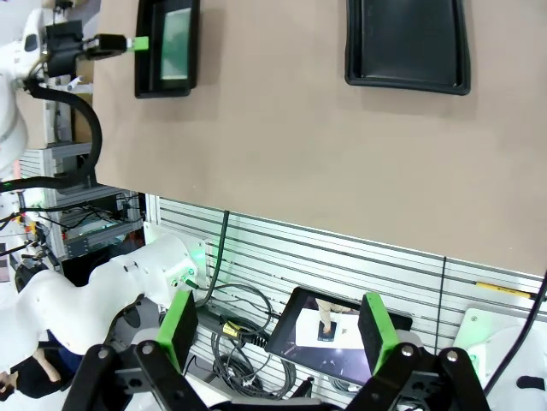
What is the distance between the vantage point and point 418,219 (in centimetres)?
34.0

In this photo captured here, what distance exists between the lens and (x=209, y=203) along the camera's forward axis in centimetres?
50.0

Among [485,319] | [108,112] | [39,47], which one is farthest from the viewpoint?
[108,112]

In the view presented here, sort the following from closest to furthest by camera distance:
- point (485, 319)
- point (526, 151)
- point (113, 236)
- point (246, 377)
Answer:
point (526, 151)
point (485, 319)
point (246, 377)
point (113, 236)

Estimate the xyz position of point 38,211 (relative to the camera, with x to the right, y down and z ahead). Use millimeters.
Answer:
(-1193, -18, 1240)

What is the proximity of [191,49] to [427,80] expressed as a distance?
340 mm

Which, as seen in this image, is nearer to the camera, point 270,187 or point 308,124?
point 308,124

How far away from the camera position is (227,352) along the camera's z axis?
770mm

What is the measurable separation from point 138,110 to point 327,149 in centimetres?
39.6

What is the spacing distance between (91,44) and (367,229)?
48.3 cm

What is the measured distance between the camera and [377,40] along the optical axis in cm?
30.9

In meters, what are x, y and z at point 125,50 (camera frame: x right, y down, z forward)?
(-0.236, -0.262, 0.400)

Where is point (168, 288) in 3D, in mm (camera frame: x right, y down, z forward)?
(-253, 181, 702)

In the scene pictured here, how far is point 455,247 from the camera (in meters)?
0.32

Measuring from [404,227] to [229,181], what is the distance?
26.5 centimetres

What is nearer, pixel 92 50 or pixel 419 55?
pixel 419 55

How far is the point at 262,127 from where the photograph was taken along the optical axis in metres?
0.42

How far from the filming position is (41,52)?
1.032 ft

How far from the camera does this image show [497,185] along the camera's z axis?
0.28 m

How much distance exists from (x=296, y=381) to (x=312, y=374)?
6.5 centimetres

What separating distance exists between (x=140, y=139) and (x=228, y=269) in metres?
0.35

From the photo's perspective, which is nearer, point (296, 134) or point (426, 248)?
point (426, 248)

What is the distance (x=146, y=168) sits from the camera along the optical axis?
566 millimetres
